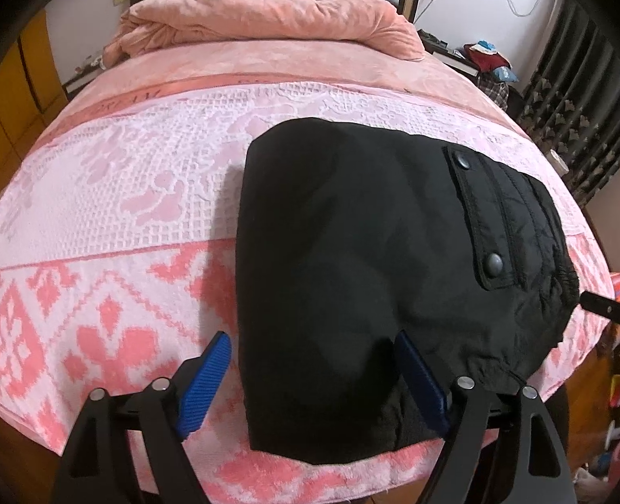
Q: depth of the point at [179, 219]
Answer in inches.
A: 9.6 in, roughly.
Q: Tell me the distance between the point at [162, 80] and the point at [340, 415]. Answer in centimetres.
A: Around 75.2 cm.
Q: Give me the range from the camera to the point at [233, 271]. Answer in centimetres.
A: Somewhere near 22.1 cm.
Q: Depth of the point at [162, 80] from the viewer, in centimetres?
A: The depth is 44.9 cm.
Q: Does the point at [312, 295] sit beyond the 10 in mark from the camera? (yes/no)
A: no
